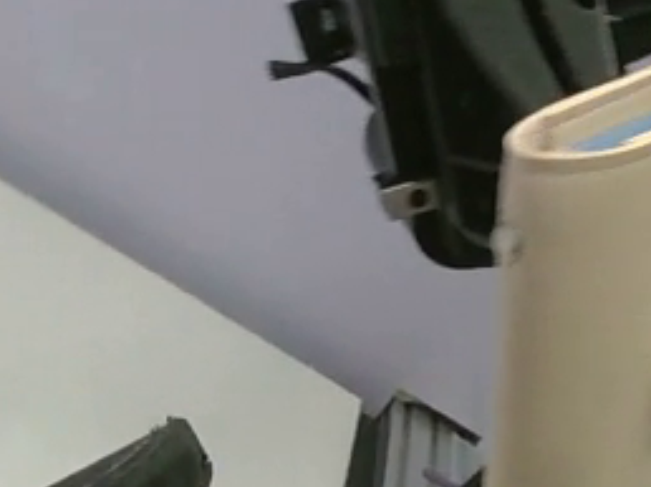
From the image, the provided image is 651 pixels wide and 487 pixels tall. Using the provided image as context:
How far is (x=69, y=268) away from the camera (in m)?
0.788

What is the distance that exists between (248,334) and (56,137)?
218 millimetres

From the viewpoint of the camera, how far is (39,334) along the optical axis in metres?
0.700

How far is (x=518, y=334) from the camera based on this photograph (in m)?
0.157

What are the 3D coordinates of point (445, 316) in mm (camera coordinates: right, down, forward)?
(106, 65, 870)

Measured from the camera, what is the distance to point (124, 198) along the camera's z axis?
86.4 centimetres

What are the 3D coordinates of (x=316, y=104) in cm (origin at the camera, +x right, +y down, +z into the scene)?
(-0.4, -11.0, 81.4)

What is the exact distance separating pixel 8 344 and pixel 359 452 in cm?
27.7

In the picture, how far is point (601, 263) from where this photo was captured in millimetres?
151

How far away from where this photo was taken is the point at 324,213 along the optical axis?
84.7 cm

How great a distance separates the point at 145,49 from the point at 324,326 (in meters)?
0.270

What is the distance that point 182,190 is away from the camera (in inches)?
33.71

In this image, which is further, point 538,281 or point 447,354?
point 447,354

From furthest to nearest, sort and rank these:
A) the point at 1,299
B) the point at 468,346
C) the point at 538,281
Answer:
1. the point at 468,346
2. the point at 1,299
3. the point at 538,281

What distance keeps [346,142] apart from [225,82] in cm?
10.5

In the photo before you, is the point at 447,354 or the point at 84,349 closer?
the point at 84,349

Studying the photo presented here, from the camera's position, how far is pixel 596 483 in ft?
0.545

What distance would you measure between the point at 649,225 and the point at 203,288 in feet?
2.449

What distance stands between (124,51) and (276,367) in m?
0.275

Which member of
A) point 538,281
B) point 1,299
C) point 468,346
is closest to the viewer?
point 538,281

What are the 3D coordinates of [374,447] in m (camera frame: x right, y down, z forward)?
(0.041, 0.169, 0.818)

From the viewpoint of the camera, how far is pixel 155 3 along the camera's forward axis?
0.804m

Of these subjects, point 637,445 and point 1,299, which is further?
point 1,299
